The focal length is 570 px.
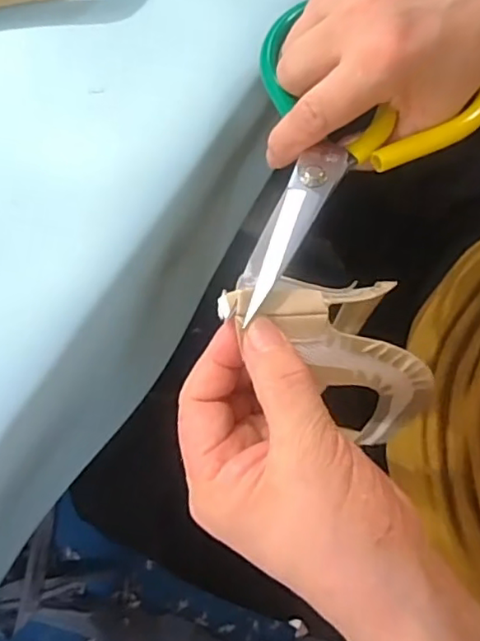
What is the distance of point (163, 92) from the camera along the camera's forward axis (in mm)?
319

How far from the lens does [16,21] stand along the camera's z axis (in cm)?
32.4

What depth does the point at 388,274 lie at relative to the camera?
47.7cm

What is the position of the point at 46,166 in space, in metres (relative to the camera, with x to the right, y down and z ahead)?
(-0.115, -0.094, 0.325)

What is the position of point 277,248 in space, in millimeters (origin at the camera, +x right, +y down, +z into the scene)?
(16, -33, 237)

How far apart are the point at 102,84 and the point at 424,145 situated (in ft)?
0.62

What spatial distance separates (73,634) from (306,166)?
962mm

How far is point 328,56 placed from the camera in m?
0.24

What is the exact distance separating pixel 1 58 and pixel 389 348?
0.28 m

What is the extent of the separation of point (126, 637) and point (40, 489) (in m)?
0.72

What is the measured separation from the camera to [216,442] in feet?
0.73

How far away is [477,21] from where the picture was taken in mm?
235

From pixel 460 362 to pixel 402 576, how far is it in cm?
19.0

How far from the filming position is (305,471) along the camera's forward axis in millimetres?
203

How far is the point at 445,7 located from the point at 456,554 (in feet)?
0.97

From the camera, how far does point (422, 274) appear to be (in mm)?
470

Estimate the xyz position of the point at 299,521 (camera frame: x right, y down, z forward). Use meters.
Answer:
(0.019, 0.063, 0.203)

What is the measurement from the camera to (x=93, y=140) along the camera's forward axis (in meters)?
0.32
